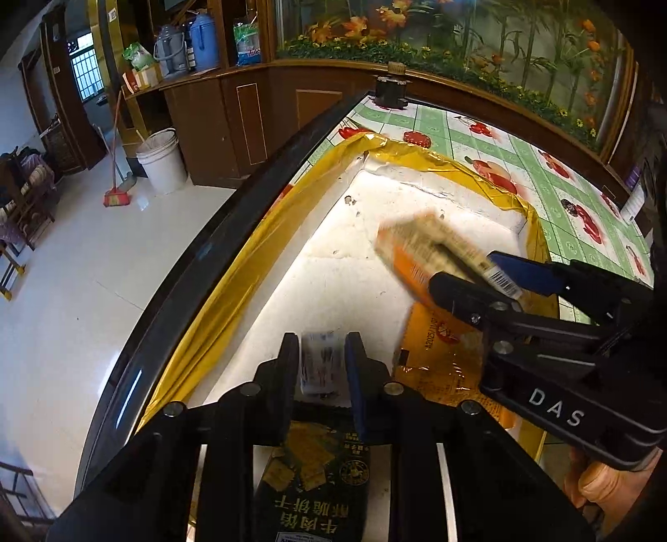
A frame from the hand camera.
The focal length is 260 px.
The tray seen at <234, 267> has a depth from the camera of 0.124 m.
The small white packet seen at <320, 364> sits 0.125 m from the camera.
distance from the small white packet seen at <320, 364> to the point at <125, 123> is roughly 2.171 m
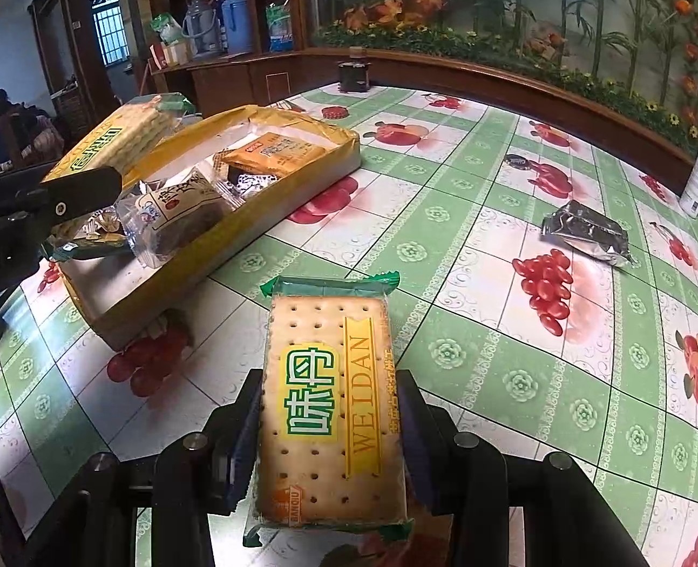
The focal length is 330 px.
The point at <469, 164> has a depth from the camera of 0.346 m.
The point at <503, 215> sits 0.277 m from the camera.
distance from the silver foil pouch seen at <585, 232> to the point at <503, 215> is roughly 0.080 m
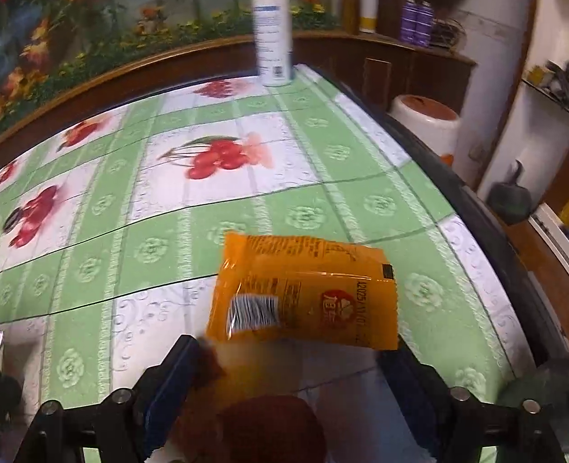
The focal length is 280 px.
The point at <366, 376> has a depth from the camera of 0.106 m.
The point at <289, 176> sits 0.200 m from the camera.
distance from the point at <366, 376> to the point at <313, 176> is roughly 0.140 m
